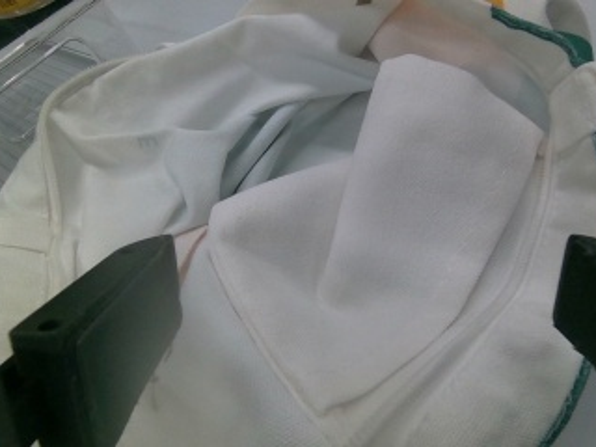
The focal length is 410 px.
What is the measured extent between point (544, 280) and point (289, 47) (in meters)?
0.17

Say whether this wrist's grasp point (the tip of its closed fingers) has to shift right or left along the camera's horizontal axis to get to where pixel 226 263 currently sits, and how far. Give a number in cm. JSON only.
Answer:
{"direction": "left", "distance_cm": 4.2}

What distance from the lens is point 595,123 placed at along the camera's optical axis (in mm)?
133

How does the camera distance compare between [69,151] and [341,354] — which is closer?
[341,354]

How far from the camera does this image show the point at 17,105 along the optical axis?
1.342 feet

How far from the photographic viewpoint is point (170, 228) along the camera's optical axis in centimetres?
20.3

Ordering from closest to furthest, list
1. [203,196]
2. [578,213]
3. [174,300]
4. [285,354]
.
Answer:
[174,300] → [285,354] → [578,213] → [203,196]

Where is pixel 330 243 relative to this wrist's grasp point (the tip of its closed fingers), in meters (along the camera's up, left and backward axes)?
(-0.001, 0.004, -0.048)

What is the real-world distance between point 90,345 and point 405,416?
77 mm

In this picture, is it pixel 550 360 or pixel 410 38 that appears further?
pixel 410 38

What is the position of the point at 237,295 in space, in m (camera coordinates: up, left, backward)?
(-0.023, 0.019, -0.133)

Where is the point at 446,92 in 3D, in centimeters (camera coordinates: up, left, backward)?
(5.3, -6.0, -16.0)

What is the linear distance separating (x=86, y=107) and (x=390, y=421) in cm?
23.0

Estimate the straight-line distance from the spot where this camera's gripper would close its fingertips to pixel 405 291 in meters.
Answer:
0.04

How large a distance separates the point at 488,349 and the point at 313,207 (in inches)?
3.21

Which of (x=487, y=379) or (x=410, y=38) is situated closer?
(x=487, y=379)

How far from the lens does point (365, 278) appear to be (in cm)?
14.8

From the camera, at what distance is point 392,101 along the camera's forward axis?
167 mm

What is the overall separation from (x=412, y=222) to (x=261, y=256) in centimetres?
5.8

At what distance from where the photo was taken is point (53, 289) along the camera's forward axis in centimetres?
19.2

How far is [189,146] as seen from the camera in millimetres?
216

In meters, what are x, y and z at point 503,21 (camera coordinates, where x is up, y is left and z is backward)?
(0.079, -0.080, -0.151)

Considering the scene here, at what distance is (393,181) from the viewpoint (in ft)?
0.50

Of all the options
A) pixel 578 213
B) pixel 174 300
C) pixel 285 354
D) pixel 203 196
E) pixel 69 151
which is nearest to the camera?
pixel 174 300

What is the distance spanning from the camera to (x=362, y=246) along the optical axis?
151 millimetres

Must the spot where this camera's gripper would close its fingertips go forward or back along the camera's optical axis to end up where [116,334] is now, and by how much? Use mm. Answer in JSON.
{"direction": "back", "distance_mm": 41}

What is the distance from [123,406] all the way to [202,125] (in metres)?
0.19
